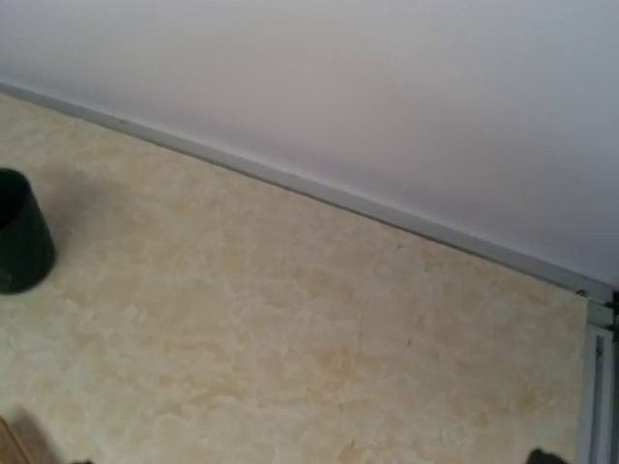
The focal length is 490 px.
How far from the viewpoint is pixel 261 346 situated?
0.406 m

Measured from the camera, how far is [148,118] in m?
0.578

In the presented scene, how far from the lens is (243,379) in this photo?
15.18 inches

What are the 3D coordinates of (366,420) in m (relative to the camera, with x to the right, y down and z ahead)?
(0.048, 0.147, 0.371)

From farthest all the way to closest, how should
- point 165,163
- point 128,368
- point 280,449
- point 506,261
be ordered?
point 165,163
point 506,261
point 128,368
point 280,449

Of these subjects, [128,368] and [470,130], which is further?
[470,130]

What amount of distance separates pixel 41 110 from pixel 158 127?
173 mm

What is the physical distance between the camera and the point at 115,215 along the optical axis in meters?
0.488

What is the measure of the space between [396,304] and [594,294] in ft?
0.741

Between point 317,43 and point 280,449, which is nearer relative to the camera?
point 280,449

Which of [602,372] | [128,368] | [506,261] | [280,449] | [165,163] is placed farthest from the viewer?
[165,163]

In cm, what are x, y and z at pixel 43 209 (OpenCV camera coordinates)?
(-27.7, -2.4, 48.6)

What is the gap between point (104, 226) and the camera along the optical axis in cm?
47.7

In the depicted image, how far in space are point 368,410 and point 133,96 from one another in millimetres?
438

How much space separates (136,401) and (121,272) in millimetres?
130

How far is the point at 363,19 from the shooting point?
0.392 meters

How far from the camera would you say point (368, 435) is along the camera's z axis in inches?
14.29

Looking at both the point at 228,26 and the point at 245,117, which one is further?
the point at 245,117

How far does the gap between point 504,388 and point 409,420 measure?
0.302 feet

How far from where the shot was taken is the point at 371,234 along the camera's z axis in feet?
1.626

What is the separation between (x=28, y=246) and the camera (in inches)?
15.43

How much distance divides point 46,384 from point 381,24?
404 millimetres

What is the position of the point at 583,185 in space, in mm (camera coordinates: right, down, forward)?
(257, -44, 419)
